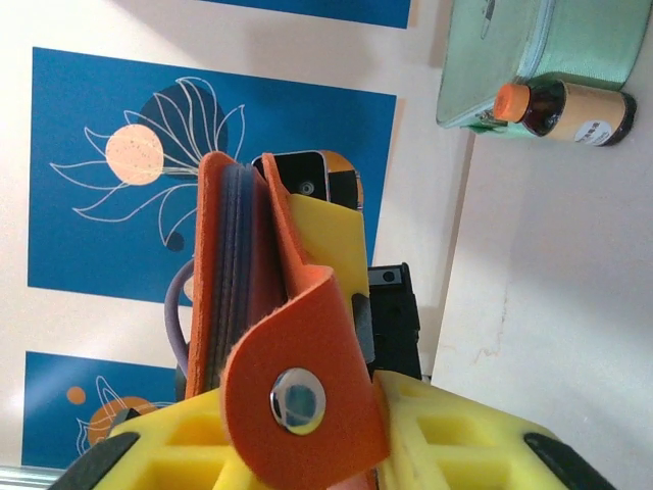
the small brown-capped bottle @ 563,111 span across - 41 mm
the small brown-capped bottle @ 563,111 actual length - 104 mm
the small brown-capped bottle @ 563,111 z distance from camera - 306 mm
